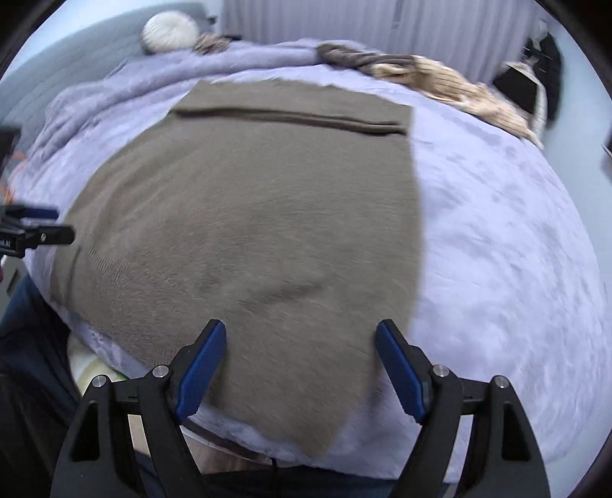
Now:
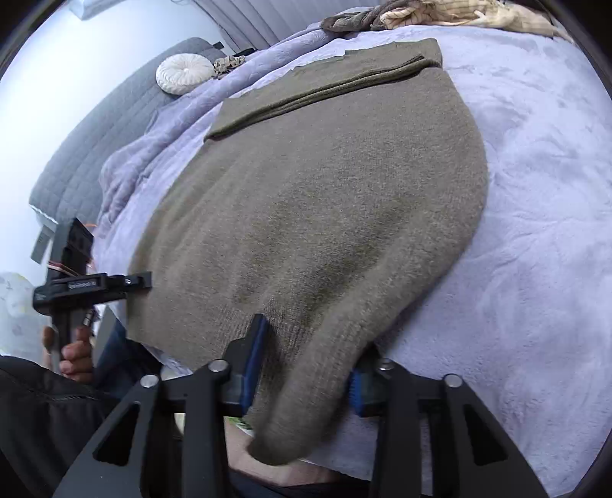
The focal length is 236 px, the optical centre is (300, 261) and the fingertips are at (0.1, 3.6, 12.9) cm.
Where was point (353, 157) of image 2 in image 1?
[320, 193]
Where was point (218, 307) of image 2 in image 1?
[176, 290]
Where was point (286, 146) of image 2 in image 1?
[257, 156]
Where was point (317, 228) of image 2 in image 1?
[284, 246]
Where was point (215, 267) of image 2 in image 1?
[176, 250]
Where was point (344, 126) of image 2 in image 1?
[314, 160]
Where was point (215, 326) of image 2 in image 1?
[172, 307]
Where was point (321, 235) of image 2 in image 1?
[287, 252]
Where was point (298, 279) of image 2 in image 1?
[265, 284]
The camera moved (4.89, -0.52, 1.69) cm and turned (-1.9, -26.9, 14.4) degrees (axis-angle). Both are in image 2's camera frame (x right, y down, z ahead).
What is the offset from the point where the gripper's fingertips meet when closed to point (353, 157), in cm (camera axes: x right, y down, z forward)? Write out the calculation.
Same point in image 1: (320, 193)
Lens distortion: small
Without the rotation = (320, 193) rotated by (1.9, 26.9, -14.4) degrees = (422, 155)
Shift in x = 422 - 353 = 69 px
Pixels from centre = 422 - 300 = 122 px
Depth = (focal length * move right - pixels from centre * move ahead) / shift = (236 * 4.89 - 122 * 1.69) / 69 = (1154.04 - 206.18) / 69 = 947.86 / 69 = 13.7 cm
Right of the camera ~ 3.4 cm
Down from the camera ~ -6.6 cm
Offset = (right, down, depth) - fingertips = (3.4, -6.6, 13.7) - (0.1, 3.6, 12.9) = (3.3, -10.2, 0.8) cm
If I closed now, would that point be between the fingertips? no
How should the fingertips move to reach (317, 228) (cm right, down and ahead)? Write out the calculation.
Same point in image 1: (284, 246)
Lens distortion: small
Without the rotation = (284, 246) rotated by (1.9, 26.9, -14.4) degrees = (394, 227)
Shift in x = 394 - 317 = 77 px
Pixels from centre = 394 - 300 = 94 px
Depth = (focal length * move right - pixels from centre * move ahead) / shift = (236 * 4.89 - 94 * 1.69) / 77 = (1154.04 - 158.86) / 77 = 995.18 / 77 = 12.9 cm
Right of the camera = (x - centre x) * depth / focal length = (317 - 300) * 12.9 / 236 = 0.9 cm
Down from the camera = (y - centre y) * depth / focal length = (228 - 261) * 12.9 / 236 = -1.8 cm
Offset = (right, down, depth) - fingertips = (0.9, -1.8, 12.9) - (0.1, 3.6, 12.9) = (0.8, -5.4, 0.0) cm
If I closed now, would that point be between the fingertips? no
